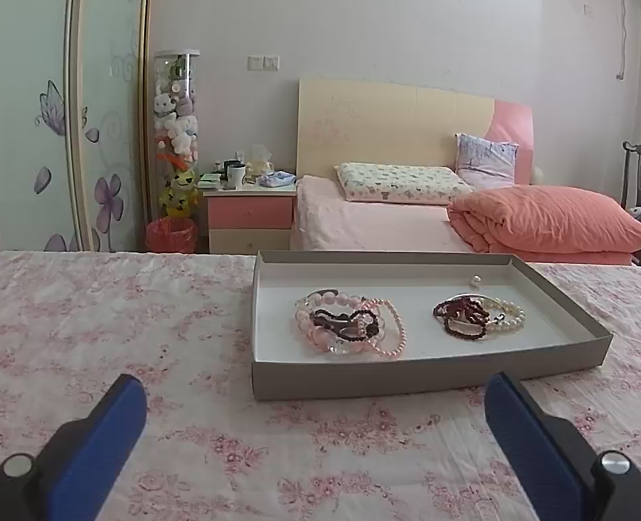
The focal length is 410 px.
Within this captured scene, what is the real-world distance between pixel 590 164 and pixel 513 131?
0.823 metres

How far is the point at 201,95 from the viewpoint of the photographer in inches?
83.67

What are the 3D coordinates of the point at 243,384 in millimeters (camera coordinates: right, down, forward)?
(-59, 94, 299)

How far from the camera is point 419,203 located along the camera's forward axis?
1946mm

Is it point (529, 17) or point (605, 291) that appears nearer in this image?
point (605, 291)

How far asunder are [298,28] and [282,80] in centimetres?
31.8

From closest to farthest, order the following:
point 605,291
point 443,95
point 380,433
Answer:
point 380,433
point 605,291
point 443,95

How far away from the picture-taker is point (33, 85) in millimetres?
1013

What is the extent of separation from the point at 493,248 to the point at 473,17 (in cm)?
165.3

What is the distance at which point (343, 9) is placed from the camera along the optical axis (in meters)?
2.016

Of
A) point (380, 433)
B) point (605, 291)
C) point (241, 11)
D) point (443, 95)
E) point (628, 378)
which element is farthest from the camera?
point (443, 95)

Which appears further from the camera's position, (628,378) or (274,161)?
(274,161)

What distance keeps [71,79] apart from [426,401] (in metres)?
1.589

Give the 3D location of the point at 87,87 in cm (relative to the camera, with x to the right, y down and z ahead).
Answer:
(-94.8, -70.7, 138.0)

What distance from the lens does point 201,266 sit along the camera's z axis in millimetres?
493

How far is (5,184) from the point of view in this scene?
3.075ft

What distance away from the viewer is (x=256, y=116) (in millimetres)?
2210

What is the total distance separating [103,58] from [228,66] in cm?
77.0

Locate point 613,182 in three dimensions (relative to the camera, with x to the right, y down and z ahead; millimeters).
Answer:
(2297, -610, 2590)

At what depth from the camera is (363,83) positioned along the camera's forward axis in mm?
2143

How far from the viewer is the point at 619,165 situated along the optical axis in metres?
2.539

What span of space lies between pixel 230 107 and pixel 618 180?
2.891 metres

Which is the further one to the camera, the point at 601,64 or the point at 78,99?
the point at 601,64
